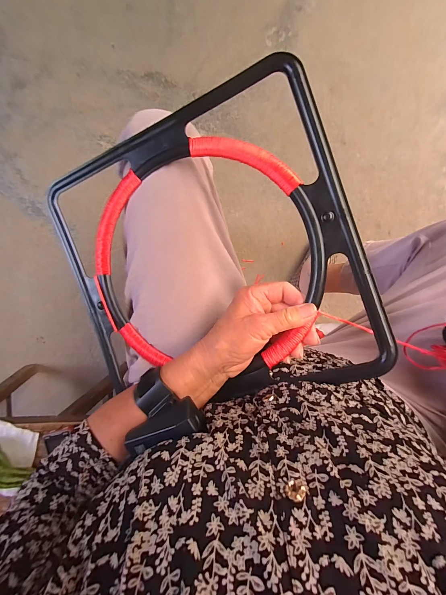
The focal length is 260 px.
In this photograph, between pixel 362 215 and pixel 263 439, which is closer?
pixel 263 439

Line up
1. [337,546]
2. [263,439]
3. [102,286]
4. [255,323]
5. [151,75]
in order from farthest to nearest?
[151,75], [102,286], [255,323], [263,439], [337,546]

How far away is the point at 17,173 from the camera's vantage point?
860 millimetres

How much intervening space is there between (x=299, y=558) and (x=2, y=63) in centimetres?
137.6

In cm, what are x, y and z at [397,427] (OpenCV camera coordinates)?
(14.8, 11.0, 22.0)

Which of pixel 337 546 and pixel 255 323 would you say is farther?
pixel 255 323

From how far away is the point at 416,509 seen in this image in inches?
6.05

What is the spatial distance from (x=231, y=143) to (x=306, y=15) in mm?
1005

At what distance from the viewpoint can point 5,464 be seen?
1.642ft

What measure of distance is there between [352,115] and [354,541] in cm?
110.8

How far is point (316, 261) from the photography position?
265 millimetres

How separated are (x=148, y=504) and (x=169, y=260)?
0.740ft

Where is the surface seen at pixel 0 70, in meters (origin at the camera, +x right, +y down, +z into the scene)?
(-0.725, -0.739, 0.844)

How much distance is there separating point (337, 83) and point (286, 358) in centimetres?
102.9

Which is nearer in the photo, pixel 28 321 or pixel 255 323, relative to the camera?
pixel 255 323

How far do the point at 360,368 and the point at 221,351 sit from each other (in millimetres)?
140

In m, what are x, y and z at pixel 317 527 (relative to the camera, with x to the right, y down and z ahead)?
(0.055, 0.133, 0.150)

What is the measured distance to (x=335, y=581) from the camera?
0.13 m

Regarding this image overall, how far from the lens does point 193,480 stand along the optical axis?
6.87 inches

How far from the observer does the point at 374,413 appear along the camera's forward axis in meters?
0.23

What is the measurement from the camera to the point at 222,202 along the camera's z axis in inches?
33.70

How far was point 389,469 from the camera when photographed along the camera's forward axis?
0.18 m

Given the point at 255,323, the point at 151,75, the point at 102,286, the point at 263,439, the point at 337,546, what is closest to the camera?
the point at 337,546
